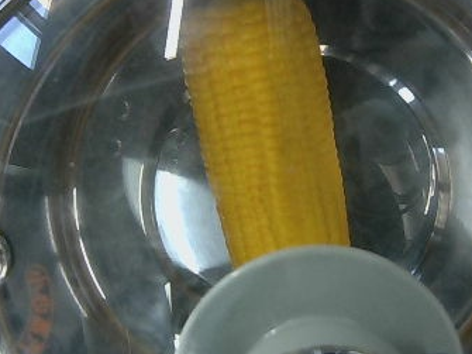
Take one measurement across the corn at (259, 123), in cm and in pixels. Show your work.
Actual size ≈ 4.8 cm
Edges: (199, 135), (330, 109)
Size in the image = √((330 - 199)² + (135 - 109)²) = 134 px
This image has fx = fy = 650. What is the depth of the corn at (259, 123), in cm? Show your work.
Distance from the camera = focal length · actual size / size in the image = 650 · 4.8 / 134 = 23.3 cm
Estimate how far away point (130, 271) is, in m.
0.260
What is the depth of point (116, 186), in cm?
25.0
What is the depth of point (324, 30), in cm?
26.2
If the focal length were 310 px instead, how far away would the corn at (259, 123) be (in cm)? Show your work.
Distance from the camera = focal length · actual size / size in the image = 310 · 4.8 / 134 = 11.1 cm
